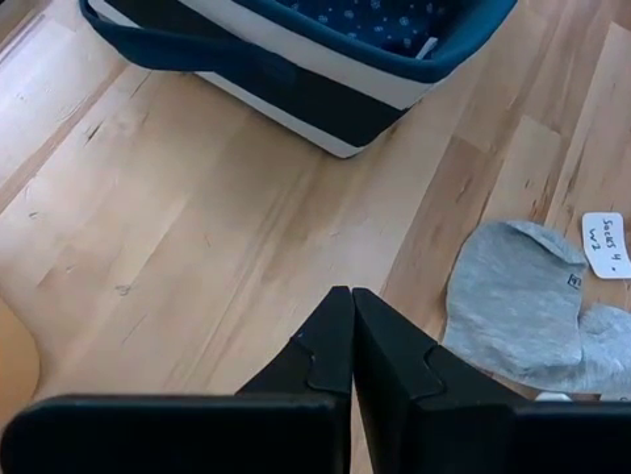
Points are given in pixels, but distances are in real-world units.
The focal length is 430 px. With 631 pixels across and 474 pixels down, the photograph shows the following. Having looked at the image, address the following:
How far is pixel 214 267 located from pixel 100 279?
66 millimetres

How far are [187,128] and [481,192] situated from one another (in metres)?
0.21

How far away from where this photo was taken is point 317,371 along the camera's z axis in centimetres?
6.4

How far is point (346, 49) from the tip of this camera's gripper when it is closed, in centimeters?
11.2

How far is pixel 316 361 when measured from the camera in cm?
6.7

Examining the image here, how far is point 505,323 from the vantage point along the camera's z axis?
0.829 ft

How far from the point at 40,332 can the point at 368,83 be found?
0.22 meters

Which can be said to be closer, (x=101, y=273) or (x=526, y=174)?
(x=101, y=273)

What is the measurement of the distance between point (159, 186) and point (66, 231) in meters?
0.06

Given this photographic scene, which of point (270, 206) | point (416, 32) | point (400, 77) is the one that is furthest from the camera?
point (270, 206)

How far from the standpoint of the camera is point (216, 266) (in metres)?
0.26

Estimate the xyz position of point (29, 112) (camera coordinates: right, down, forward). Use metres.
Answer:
(-0.184, -0.080, 0.270)

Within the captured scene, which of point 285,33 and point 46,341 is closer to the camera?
point 285,33

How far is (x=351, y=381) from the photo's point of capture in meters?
0.06

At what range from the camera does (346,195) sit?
0.29 m

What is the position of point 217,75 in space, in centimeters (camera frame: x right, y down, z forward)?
(-6.3, -10.3, 27.3)

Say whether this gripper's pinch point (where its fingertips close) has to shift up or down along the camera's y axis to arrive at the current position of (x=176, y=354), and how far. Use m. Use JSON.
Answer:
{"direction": "down", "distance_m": 0.047}

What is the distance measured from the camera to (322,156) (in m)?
0.30

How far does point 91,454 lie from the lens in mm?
36

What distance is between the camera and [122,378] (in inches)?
9.15

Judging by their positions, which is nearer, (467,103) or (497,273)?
(497,273)

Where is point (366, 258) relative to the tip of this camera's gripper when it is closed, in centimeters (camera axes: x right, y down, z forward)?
(2.4, -0.6, 17.0)

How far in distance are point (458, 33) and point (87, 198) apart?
0.23 metres

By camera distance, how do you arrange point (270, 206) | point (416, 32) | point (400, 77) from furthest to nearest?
point (270, 206)
point (416, 32)
point (400, 77)

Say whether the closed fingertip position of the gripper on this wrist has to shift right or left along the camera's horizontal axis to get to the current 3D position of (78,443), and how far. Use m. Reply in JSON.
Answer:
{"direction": "left", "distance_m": 0.029}

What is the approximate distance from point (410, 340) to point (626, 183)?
1.154 ft

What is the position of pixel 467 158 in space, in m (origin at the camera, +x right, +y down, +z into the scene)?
(0.113, -0.058, 0.317)
